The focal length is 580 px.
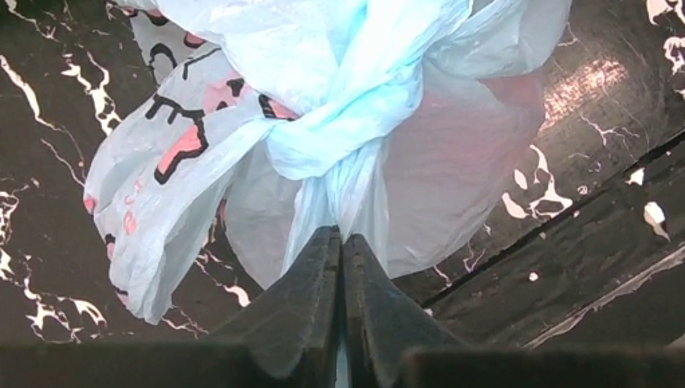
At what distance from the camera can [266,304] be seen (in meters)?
0.096

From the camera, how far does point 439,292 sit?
0.412 meters

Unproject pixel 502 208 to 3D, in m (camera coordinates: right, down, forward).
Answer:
(0.109, 0.010, 0.395)

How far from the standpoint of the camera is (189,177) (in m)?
0.160

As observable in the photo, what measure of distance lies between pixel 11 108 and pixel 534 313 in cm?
39.4

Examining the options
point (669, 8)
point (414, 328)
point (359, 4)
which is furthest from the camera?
point (669, 8)

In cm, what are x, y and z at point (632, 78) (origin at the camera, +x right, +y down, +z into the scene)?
(18.9, -7.5, 37.1)

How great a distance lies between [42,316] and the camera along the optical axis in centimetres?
43.4

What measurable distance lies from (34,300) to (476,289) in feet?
1.061

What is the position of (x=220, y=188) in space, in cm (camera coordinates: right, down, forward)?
(-3.4, -0.2, 16.4)

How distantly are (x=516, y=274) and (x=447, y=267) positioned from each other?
4.9cm

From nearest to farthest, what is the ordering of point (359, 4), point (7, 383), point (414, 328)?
point (7, 383), point (414, 328), point (359, 4)

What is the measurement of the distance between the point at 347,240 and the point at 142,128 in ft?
0.282

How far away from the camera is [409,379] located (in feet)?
0.116

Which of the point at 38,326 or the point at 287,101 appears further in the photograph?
the point at 38,326

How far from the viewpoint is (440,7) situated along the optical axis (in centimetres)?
14.0

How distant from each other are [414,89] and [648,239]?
0.318m

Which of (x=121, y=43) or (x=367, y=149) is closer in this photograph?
(x=367, y=149)

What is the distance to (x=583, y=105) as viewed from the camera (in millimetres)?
377

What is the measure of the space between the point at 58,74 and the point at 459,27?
0.337 m

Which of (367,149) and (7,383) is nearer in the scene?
(7,383)

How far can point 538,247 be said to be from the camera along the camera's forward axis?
1.311 ft

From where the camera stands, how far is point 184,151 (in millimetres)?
164
